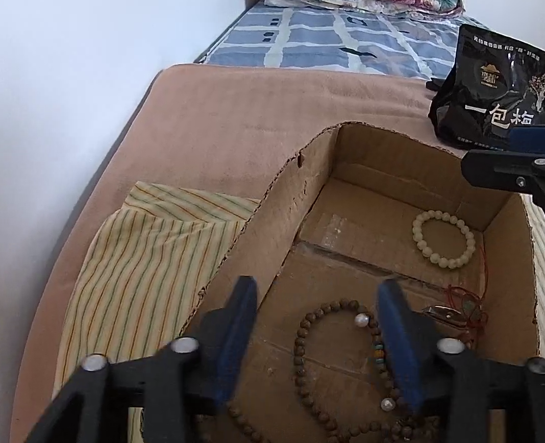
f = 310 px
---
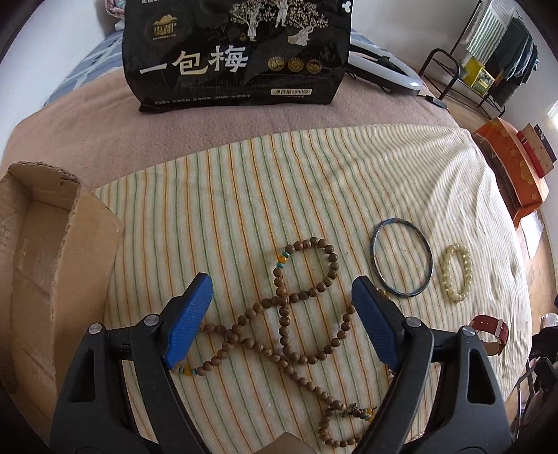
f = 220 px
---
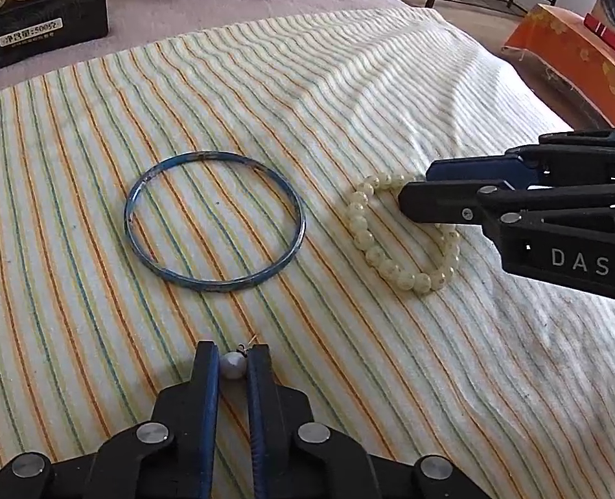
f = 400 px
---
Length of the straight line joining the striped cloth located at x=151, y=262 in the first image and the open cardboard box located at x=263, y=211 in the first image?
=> About 10.8cm.
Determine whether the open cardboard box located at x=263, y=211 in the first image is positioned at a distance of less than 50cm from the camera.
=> yes
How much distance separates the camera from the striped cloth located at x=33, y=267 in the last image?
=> Estimated at 11.9cm.
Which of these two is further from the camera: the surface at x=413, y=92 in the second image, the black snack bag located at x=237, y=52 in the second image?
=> The surface at x=413, y=92 in the second image is further away.
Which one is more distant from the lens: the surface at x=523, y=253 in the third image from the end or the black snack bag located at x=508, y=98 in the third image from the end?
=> The black snack bag located at x=508, y=98 in the third image from the end.
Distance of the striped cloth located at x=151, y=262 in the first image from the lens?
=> 23.1cm from the camera.
